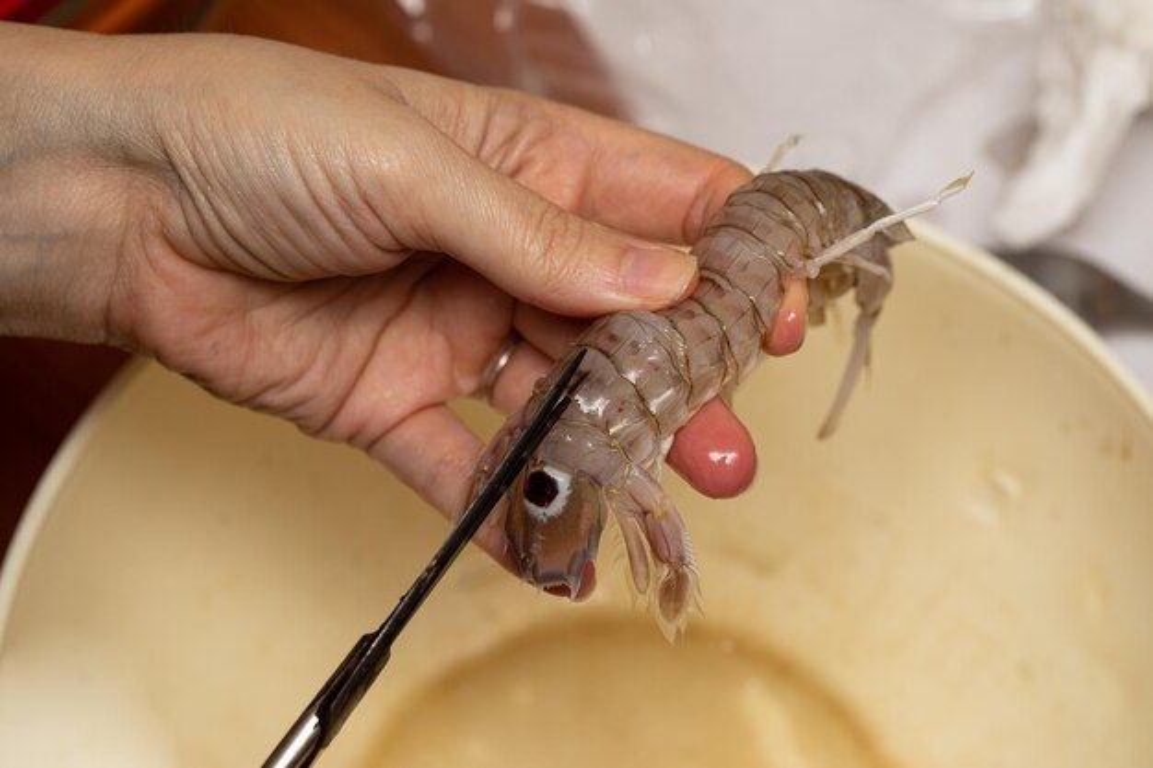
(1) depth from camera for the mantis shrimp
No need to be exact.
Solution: Depth: 50 cm.
